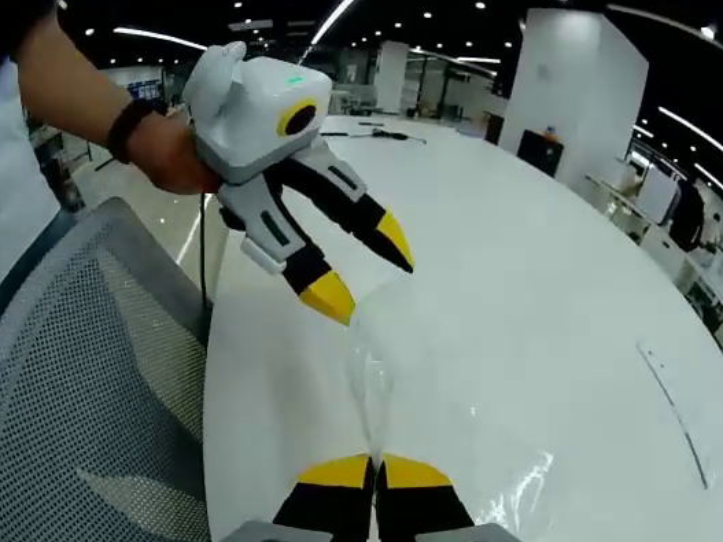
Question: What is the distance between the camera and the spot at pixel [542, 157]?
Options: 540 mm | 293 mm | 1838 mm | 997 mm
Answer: 1838 mm

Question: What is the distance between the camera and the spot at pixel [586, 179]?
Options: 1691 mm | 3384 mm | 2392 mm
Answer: 1691 mm

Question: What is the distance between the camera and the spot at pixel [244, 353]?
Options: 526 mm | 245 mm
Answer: 245 mm

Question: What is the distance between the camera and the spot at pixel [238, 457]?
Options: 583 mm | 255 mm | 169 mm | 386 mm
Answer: 169 mm

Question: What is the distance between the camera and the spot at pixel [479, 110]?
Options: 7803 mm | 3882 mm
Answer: 3882 mm

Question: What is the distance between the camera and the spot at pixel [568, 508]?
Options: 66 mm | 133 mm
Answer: 133 mm

